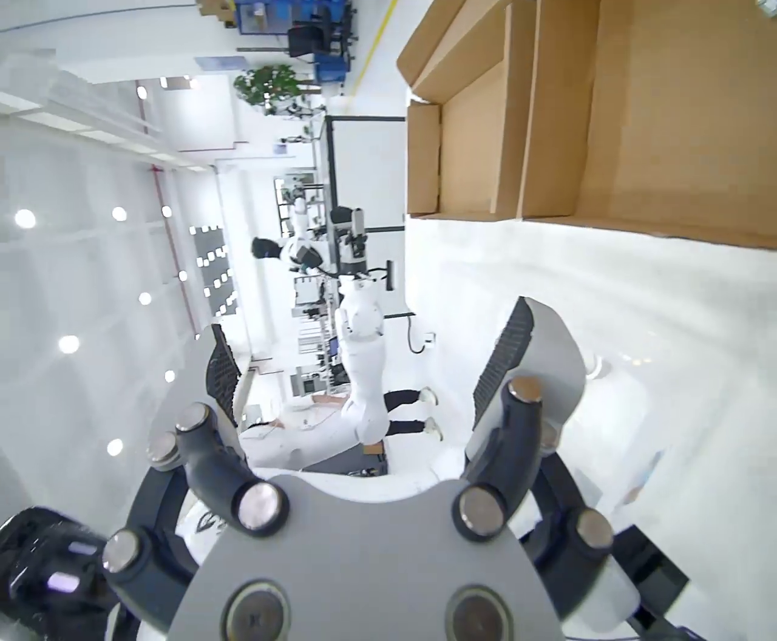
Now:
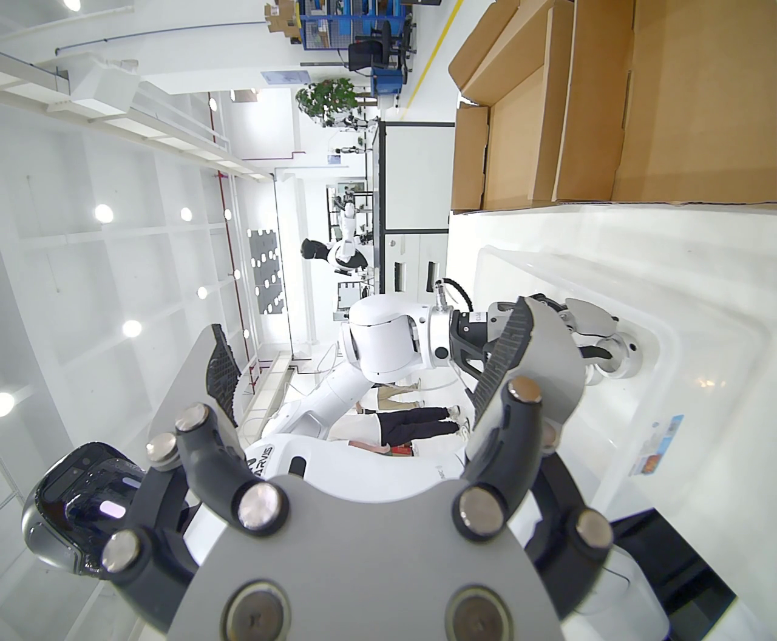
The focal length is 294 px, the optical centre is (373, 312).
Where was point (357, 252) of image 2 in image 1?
[311, 249]
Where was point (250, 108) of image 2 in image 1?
[184, 96]
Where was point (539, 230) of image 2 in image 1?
[499, 238]
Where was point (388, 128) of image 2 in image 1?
[336, 123]
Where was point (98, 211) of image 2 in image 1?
[18, 216]
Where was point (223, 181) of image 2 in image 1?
[158, 175]
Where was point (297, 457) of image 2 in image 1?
hidden
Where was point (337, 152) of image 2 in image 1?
[283, 141]
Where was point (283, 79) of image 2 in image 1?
[218, 65]
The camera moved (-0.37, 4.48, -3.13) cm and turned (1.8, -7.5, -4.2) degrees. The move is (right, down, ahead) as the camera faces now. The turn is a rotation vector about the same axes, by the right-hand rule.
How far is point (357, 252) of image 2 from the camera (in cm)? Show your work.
In image 1: (311, 249)
Lens distortion: small
With the camera's turn undone = (311, 249) rotated by (-1.8, 7.5, 4.2) degrees = (355, 257)
Disparity in y = 257 - 252 = 5 px, too small to triangulate
Depth ≈ 223.8 cm
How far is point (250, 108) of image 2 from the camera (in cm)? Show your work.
In image 1: (184, 96)
Lens distortion: too large to triangulate
Depth ≈ 564.8 cm
